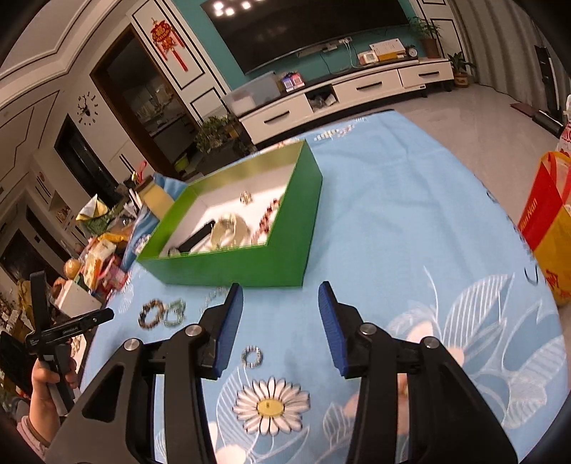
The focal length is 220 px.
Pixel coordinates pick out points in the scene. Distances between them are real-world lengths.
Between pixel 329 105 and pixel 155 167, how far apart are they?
220.8cm

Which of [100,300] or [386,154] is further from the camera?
[100,300]

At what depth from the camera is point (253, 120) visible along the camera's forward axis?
1688 millimetres

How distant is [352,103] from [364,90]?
16.2cm

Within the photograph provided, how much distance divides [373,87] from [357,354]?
1.949 metres

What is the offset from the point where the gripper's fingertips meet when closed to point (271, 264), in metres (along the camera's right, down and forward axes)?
(-0.011, -0.007, 0.071)

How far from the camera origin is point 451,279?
0.149 metres

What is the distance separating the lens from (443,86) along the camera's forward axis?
1296 millimetres

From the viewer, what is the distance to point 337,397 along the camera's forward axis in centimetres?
13.2

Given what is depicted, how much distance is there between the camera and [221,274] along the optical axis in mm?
243

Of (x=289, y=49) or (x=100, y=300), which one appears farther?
(x=289, y=49)

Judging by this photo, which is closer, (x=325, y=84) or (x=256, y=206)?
(x=256, y=206)

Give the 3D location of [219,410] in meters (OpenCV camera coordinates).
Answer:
(-0.062, 0.176, 0.157)

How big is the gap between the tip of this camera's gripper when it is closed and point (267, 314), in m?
0.105

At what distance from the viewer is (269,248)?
181 millimetres

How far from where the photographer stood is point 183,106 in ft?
6.074

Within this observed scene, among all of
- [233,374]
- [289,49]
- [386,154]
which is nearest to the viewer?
[233,374]

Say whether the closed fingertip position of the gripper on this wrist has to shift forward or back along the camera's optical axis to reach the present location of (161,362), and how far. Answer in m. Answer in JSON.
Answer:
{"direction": "back", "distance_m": 0.070}

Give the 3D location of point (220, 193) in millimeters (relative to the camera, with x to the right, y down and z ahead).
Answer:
(-125, -79, 428)

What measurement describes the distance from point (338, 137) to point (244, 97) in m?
1.531

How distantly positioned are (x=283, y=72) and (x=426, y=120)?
1300 millimetres

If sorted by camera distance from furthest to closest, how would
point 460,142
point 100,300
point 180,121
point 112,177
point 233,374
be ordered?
point 180,121
point 112,177
point 460,142
point 100,300
point 233,374

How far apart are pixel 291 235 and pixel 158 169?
2.854 metres

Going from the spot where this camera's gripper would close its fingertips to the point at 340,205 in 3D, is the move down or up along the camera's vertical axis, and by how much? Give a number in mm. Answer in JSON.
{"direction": "up", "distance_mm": 73}

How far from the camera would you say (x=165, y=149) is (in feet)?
9.185

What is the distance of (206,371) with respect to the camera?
0.200 feet

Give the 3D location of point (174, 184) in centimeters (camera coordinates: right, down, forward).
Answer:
(-33.5, -14.9, 61.3)
